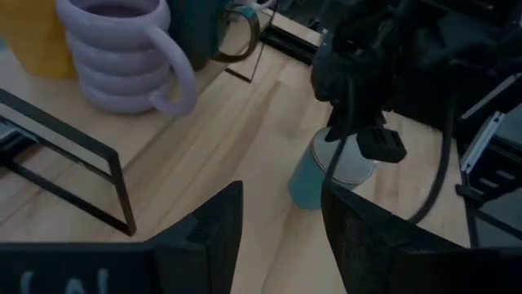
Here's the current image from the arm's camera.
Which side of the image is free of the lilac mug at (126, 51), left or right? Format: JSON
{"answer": "right"}
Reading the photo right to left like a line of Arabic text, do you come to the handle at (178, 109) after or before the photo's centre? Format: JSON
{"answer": "after"}
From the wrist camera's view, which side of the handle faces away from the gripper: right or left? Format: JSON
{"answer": "left"}
